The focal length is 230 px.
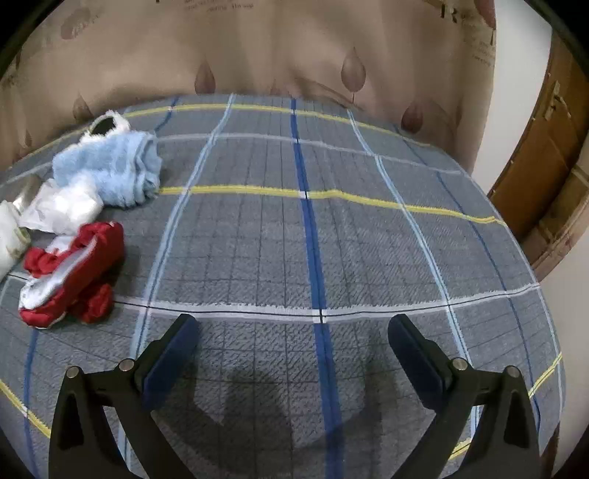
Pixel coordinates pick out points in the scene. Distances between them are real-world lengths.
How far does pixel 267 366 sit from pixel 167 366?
0.165 ft

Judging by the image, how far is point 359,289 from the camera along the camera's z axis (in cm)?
14.0

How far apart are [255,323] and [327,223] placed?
0.314ft

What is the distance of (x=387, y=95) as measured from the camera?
342 mm

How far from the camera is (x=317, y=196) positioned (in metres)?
0.195

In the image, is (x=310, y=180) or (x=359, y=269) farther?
(x=310, y=180)

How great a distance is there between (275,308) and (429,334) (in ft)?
0.340

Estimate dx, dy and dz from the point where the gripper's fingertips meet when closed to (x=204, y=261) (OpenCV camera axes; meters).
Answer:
(-0.058, -0.029, 0.009)

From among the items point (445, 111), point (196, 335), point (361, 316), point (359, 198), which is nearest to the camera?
point (196, 335)

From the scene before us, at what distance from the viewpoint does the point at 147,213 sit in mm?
158

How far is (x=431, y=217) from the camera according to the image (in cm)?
20.5

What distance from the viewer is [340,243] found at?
0.537ft

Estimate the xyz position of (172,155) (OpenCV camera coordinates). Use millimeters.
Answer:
(-136, -106, 214)

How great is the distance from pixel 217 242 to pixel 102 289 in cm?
8.5

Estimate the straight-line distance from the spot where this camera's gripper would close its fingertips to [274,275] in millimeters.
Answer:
27

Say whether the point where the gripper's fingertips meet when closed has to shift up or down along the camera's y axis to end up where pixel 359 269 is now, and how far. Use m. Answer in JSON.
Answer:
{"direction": "up", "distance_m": 0.023}

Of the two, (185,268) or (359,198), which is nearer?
(185,268)

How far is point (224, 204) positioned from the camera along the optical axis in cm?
17.4

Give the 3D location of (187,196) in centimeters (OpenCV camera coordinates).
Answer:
(-9.1, -4.6, 17.5)

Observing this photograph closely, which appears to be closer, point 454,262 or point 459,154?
point 454,262

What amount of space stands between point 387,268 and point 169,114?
380 millimetres

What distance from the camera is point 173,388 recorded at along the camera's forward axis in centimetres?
8.5

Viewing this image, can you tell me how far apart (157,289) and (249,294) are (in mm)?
58

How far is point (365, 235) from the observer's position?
6.80 inches

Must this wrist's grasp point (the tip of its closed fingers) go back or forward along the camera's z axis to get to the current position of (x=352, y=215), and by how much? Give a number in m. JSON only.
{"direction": "forward", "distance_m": 0.056}

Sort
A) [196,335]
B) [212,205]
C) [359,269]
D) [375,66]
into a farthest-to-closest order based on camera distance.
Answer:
[375,66] → [212,205] → [359,269] → [196,335]

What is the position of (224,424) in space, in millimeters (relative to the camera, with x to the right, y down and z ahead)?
(-32, 80, 79)
